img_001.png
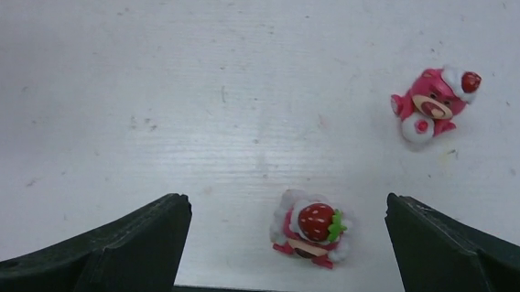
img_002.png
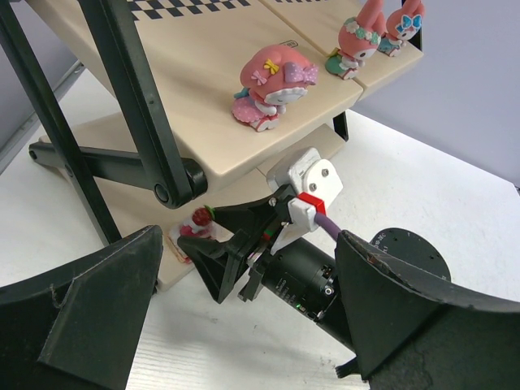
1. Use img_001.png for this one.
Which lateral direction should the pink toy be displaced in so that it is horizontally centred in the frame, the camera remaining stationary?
Left.
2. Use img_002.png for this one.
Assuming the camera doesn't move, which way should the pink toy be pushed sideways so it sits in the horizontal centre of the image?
Left.
